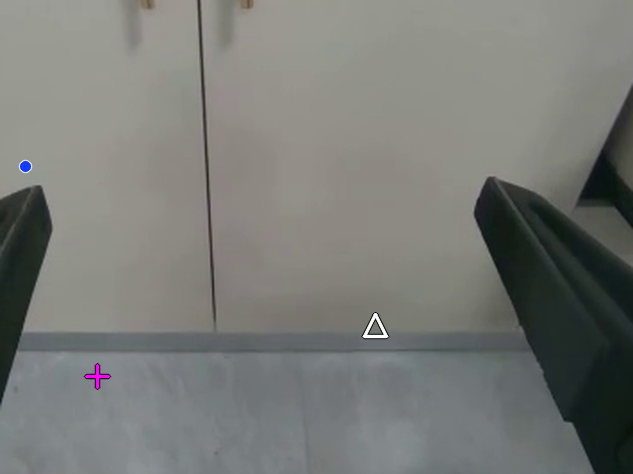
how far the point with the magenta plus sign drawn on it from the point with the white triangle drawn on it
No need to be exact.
The real-world distance between the point with the magenta plus sign drawn on it and the point with the white triangle drawn on it is approximately 401 mm.
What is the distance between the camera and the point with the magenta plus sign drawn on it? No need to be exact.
Along the camera's viewing axis, the point with the magenta plus sign drawn on it is 790 mm out.
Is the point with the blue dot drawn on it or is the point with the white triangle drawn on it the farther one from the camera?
Ranking the point with the blue dot drawn on it and the point with the white triangle drawn on it by depth, the farther comes out as the point with the white triangle drawn on it.
